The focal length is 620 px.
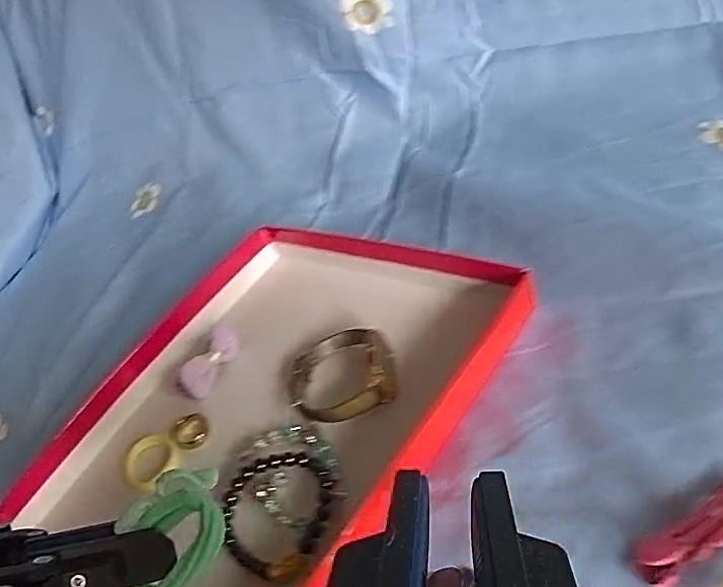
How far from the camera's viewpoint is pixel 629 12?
42.4 cm

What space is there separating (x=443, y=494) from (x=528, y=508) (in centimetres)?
3.9

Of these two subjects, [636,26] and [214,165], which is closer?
[636,26]

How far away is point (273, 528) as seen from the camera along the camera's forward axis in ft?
0.889

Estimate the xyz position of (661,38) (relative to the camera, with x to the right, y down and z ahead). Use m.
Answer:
(0.224, -0.201, 0.411)

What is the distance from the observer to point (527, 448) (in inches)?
10.10

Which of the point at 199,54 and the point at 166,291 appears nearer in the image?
the point at 166,291

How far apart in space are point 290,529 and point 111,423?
0.164m

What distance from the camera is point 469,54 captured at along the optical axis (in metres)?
0.493

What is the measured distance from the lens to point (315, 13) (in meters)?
0.531

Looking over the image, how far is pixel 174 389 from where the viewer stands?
381mm

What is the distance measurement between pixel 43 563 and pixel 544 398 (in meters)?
0.219

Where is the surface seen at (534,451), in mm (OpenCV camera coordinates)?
(73, 68, 253)

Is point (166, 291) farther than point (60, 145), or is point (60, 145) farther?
point (60, 145)

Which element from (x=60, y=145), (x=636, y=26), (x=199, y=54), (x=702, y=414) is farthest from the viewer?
(x=60, y=145)

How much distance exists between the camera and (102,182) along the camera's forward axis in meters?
0.746

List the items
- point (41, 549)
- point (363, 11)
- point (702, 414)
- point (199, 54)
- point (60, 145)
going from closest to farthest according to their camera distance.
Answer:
point (41, 549) → point (702, 414) → point (363, 11) → point (199, 54) → point (60, 145)

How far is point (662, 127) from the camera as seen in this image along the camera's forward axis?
38.3 centimetres

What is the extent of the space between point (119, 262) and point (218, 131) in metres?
0.167

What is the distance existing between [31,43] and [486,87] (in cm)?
67.3

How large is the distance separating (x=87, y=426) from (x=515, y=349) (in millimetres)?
260

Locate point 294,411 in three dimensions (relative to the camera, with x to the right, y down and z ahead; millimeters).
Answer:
(-37, 62, 328)

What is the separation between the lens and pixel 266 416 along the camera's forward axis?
1.095 feet
